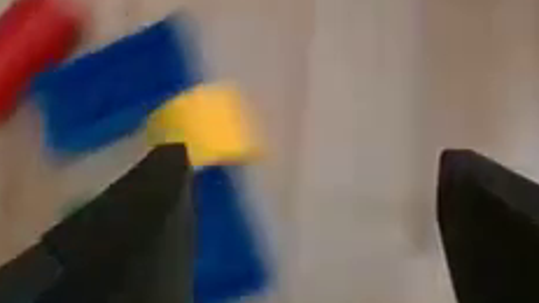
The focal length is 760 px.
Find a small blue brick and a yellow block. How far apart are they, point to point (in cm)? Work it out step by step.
Small blue brick: at (96, 94), depth ≈ 29.1 cm
Yellow block: at (201, 122), depth ≈ 28.0 cm
Difference in the image plane ≈ 4.2 cm
Depth difference = 29.1 - 28.0 = 1.1 cm
Straight-line distance = √(difference in the image plane² + depth difference²) = √(4.2² + 1.1²) = 4.3 cm
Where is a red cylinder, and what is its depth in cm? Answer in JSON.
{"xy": [31, 40], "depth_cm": 30.3}
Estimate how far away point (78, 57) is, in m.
0.297
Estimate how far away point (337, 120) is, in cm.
29.1
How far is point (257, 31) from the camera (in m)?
0.311
